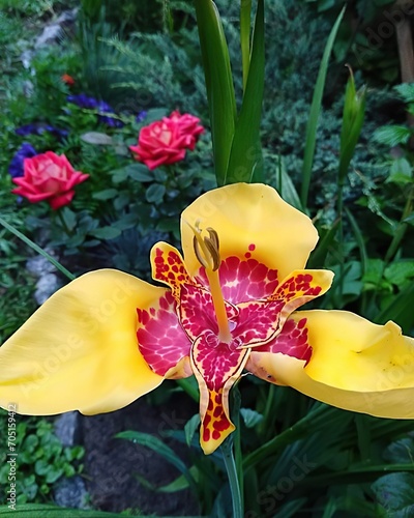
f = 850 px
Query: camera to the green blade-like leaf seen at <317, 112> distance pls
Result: 19.7 inches
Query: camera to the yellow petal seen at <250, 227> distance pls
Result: 13.7 inches
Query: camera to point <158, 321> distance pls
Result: 13.4 inches
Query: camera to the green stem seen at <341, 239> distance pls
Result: 20.1 inches
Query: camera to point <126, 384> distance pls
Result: 12.2 inches
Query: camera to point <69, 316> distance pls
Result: 12.4 inches
